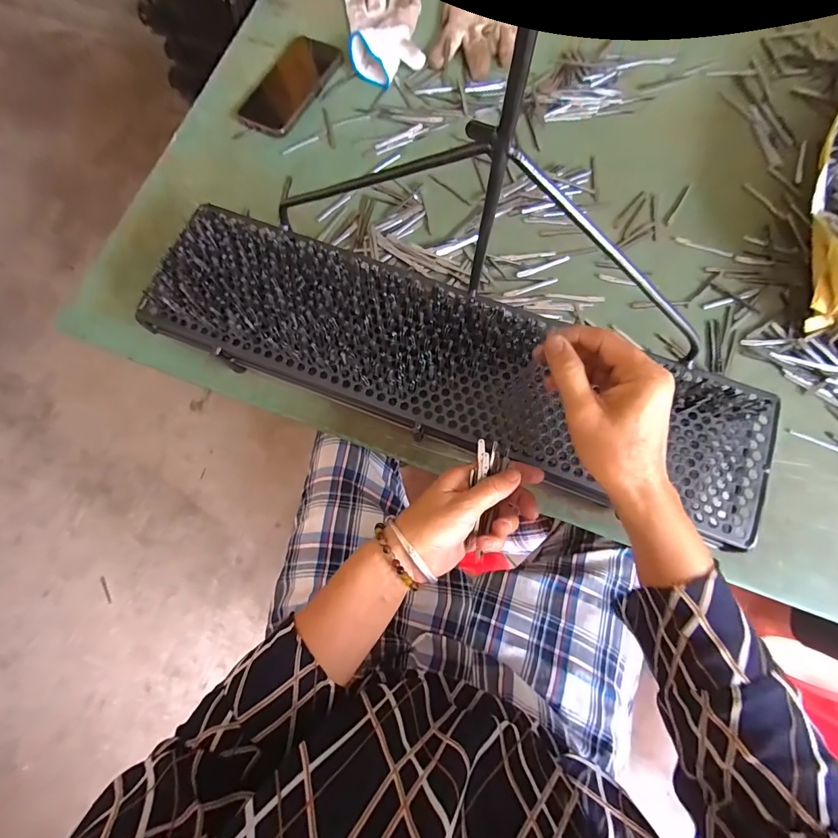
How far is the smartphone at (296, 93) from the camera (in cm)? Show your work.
Edges: (323, 42), (254, 130)
Actual size parallel to the image plane: about 15.0 cm
Size in the image = sqrt((323 - 254)^2 + (130 - 42)^2) = 112 px
Focal length: about 390 px
Depth = focal length * actual size / size in the image = 390 * 15.0 / 112 = 52.2 cm
